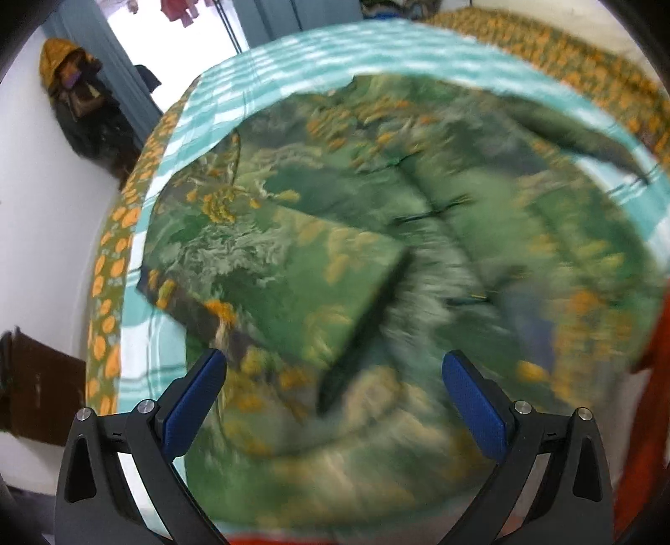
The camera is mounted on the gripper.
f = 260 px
In terms of distance to the camera, between the spot at pixel (277, 153) and the spot at pixel (221, 235) the larger belongs to the spot at pixel (277, 153).
In terms of distance to the camera, between the spot at pixel (297, 406) and the spot at pixel (182, 338) the larger belongs to the spot at pixel (182, 338).
In terms of distance to the camera, between the spot at pixel (541, 347) and the spot at pixel (262, 263) the larger belongs to the spot at pixel (262, 263).
